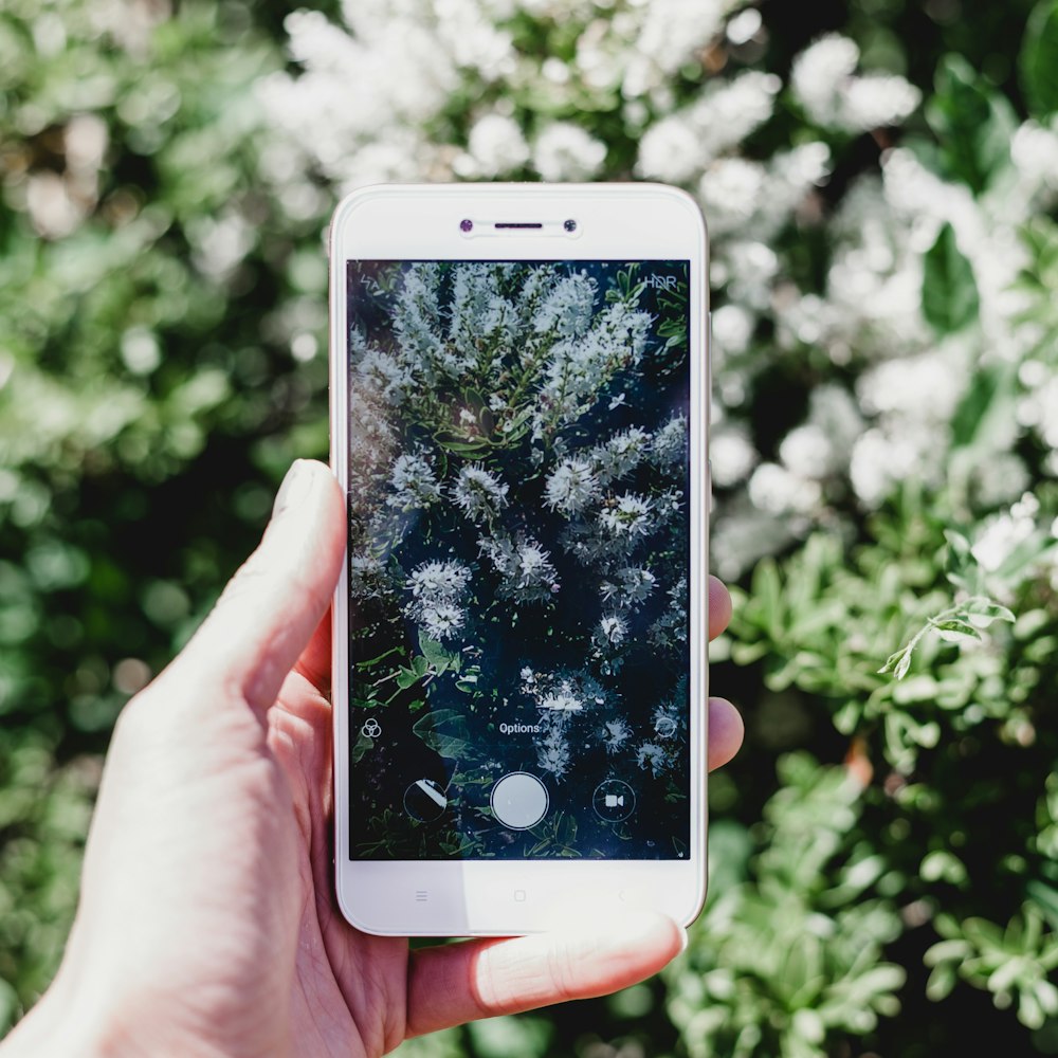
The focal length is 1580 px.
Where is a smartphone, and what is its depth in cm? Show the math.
Position in the image: (521, 554)
Endpoints: (515, 930), (526, 184)
Span in pixels = √((526 − 515)² + (930 − 184)²) = 746 px
Physical span ≈ 13.9 cm
Depth = focal length × physical span / span in pixels = 1580 × 13.9 / 746 = 29.4 cm
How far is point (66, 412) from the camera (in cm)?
35.4
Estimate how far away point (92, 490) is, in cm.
38.9
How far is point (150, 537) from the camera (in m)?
0.397
